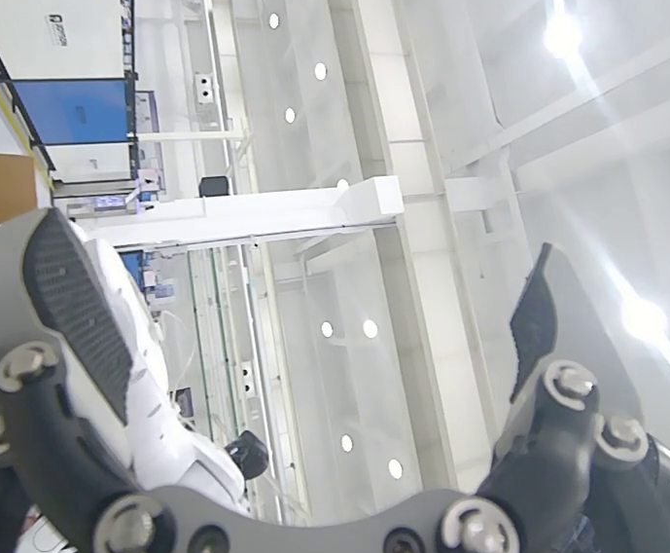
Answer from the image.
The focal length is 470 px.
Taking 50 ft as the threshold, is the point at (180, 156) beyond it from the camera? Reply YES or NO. NO
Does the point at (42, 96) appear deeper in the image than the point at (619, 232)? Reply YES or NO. NO
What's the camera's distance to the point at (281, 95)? 24 ft
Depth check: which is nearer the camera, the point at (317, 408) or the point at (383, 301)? The point at (383, 301)
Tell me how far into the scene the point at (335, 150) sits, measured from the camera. 21 ft
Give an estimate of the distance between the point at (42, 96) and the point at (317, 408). 19 ft
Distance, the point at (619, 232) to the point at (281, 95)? 17 ft
